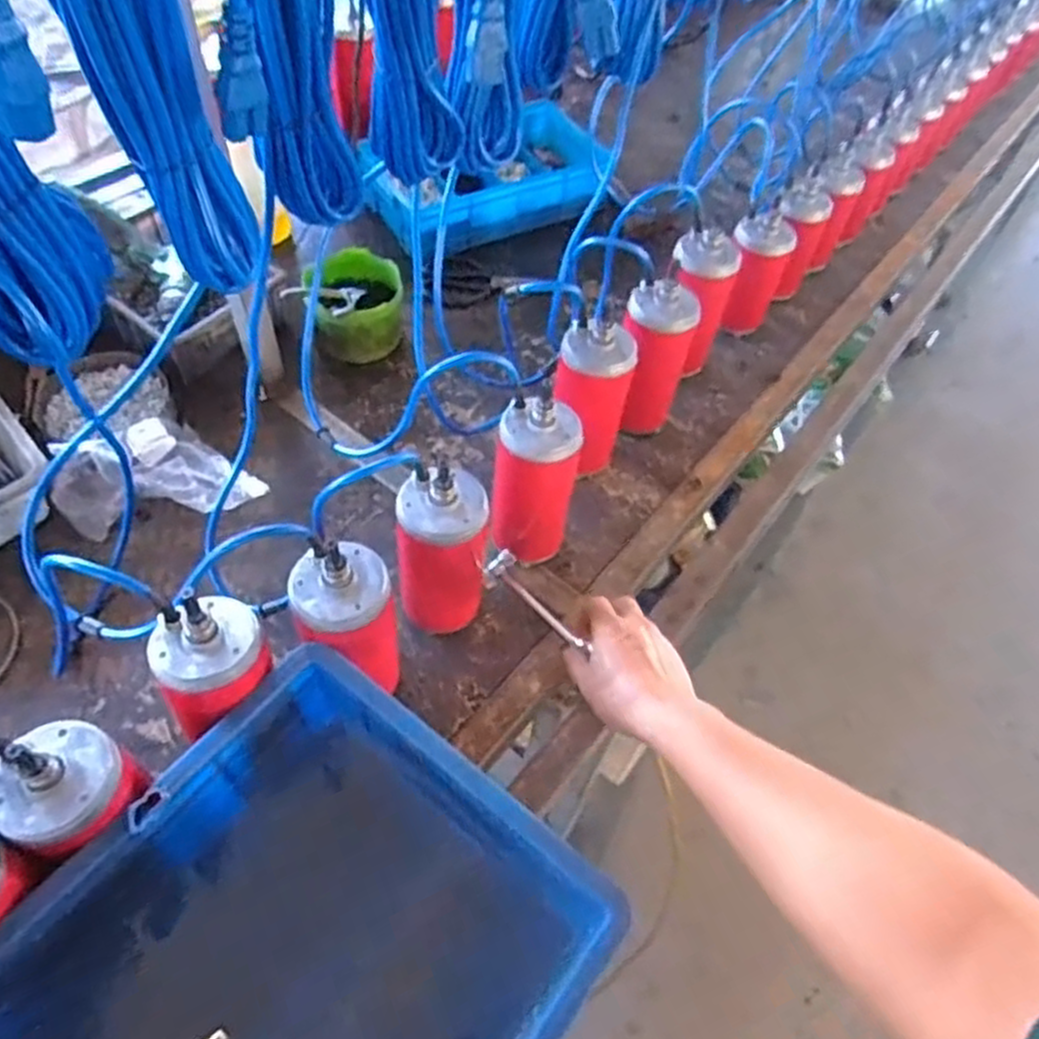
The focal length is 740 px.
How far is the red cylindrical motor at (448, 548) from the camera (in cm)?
66.1
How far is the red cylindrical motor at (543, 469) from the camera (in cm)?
72.1
